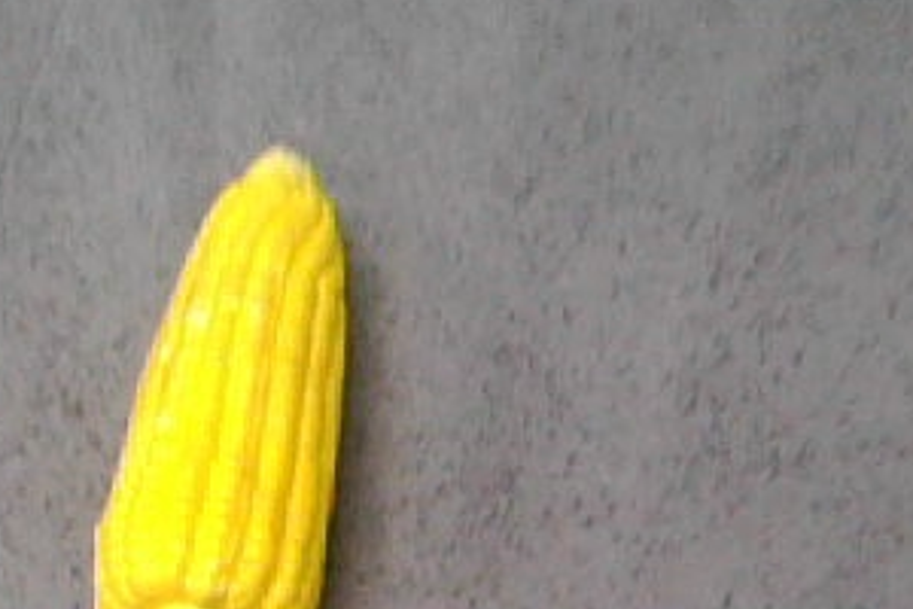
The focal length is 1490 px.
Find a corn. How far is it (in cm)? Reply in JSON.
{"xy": [211, 531], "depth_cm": 31.5}
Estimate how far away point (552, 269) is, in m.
0.45
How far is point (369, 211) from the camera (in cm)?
46.1
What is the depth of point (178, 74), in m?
0.51
